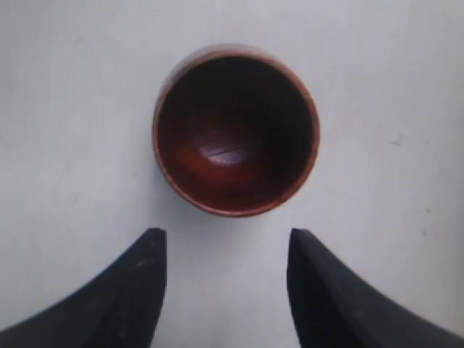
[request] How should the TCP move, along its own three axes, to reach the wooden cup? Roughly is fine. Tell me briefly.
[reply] Head 0.00 metres right, 0.01 metres up and 0.09 metres forward.
